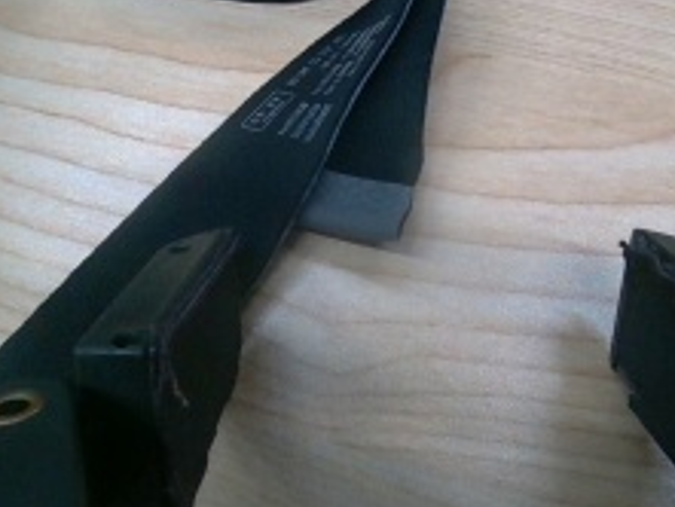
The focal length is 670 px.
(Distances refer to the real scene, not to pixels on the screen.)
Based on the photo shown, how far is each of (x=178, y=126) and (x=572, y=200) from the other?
7.8cm

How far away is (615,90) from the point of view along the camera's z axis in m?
0.135

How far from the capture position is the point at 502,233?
0.391ft

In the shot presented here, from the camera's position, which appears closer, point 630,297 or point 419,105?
point 630,297

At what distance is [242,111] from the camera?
0.129 meters

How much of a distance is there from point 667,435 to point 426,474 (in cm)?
3.5

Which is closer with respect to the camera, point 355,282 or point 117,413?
point 117,413

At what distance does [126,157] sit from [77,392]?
2.92 inches

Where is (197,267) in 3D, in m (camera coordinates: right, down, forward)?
(-0.017, 0.002, 0.082)

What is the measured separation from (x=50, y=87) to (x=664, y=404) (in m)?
0.128

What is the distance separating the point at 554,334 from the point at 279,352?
0.150 ft

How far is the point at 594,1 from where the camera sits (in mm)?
148

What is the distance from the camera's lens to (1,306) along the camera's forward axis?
116mm

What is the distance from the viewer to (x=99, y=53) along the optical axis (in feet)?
0.473

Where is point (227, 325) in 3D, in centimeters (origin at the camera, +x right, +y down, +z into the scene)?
(-1.4, 0.9, 8.8)

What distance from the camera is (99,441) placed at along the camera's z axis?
0.067 metres

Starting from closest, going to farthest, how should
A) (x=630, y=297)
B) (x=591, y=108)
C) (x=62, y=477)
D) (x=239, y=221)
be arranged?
(x=62, y=477)
(x=630, y=297)
(x=239, y=221)
(x=591, y=108)

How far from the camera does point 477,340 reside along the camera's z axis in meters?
0.110

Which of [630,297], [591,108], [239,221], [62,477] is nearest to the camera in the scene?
[62,477]

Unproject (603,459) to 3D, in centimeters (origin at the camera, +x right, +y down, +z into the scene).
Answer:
(4.1, 3.2, 10.0)

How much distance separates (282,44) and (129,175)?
4.4cm

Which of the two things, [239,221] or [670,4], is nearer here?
[239,221]

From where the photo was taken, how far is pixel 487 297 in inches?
4.47
